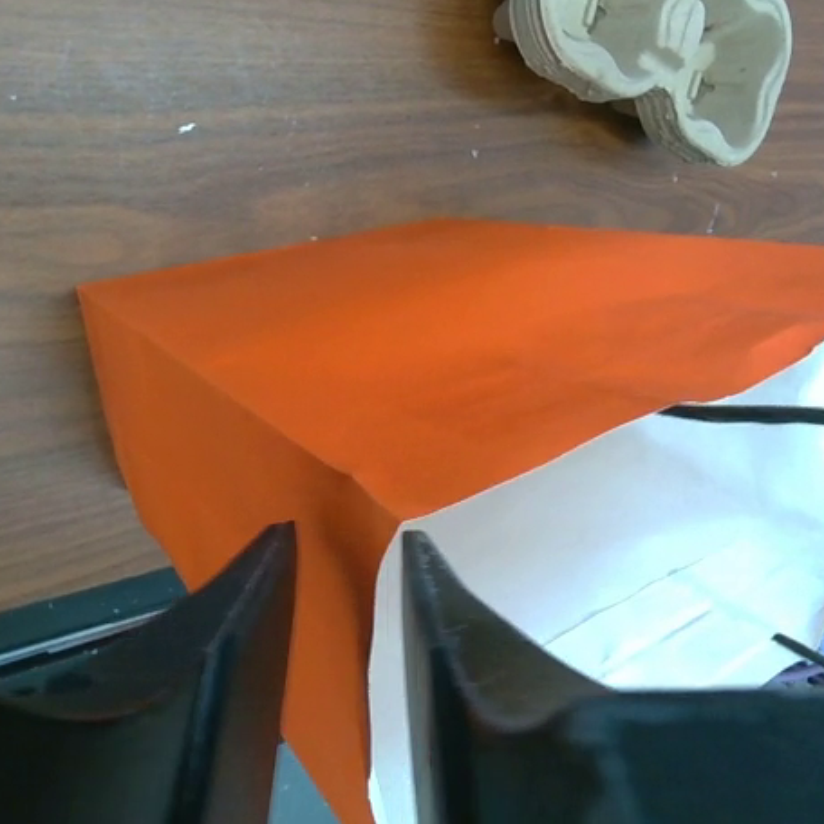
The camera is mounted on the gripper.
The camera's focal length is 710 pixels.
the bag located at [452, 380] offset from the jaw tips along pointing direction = 4.4 centimeters
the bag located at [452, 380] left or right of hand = Right
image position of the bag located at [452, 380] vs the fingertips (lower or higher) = Higher
